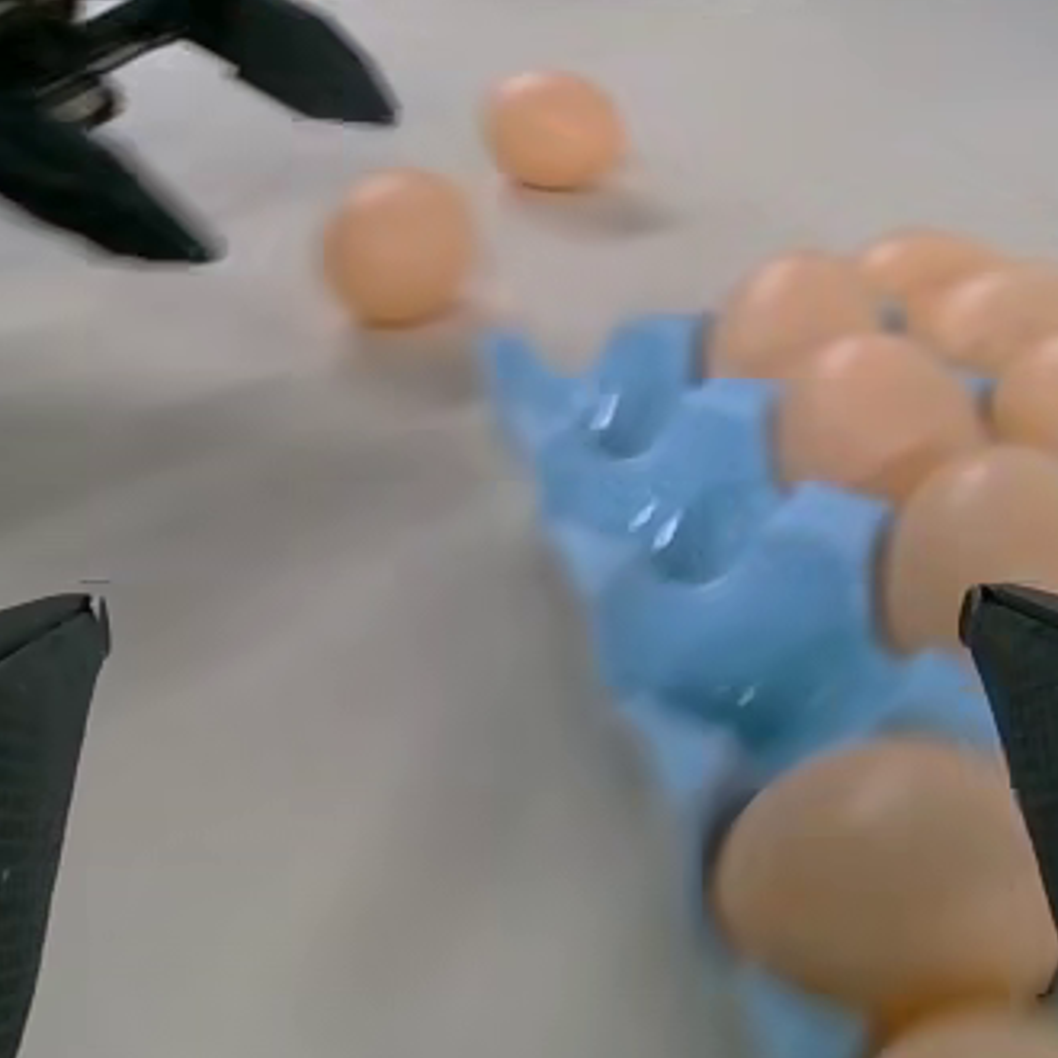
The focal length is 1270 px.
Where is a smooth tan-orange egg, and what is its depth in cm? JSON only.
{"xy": [870, 418], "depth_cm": 24.0}
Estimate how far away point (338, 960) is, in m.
0.191
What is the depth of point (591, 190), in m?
0.456
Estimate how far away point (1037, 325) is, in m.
0.282
